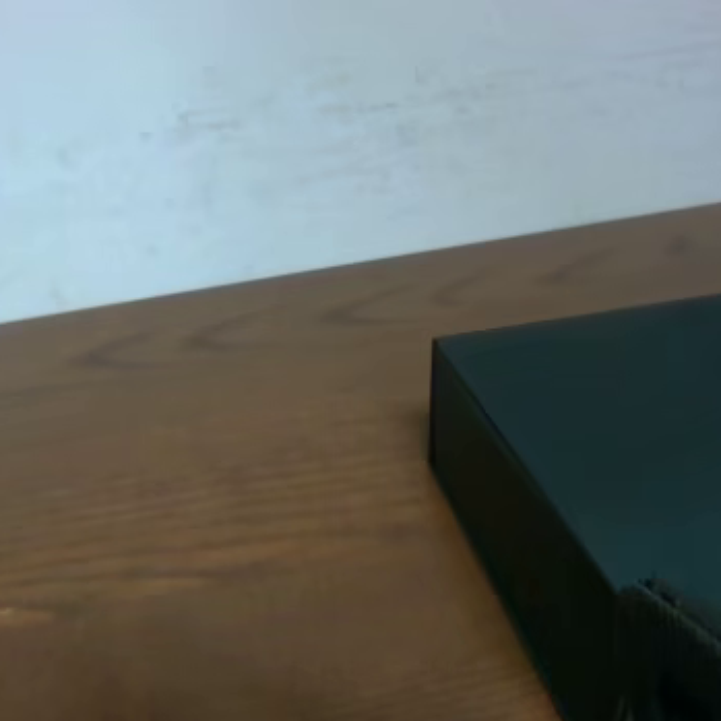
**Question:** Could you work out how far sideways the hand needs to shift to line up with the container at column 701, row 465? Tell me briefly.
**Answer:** Approximately 145 mm right.

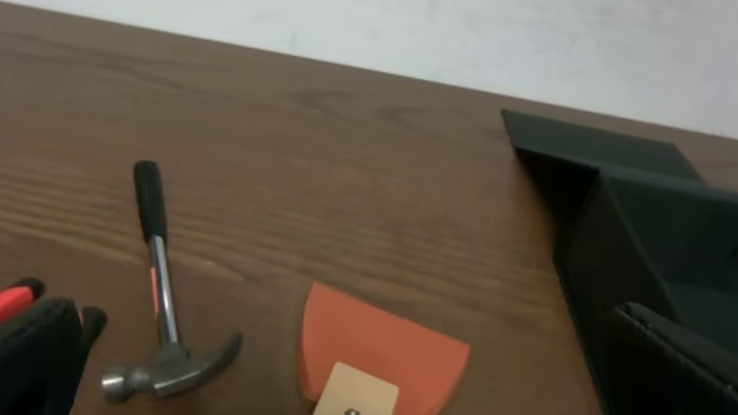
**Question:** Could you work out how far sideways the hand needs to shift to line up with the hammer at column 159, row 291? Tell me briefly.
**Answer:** Approximately 101 mm left.

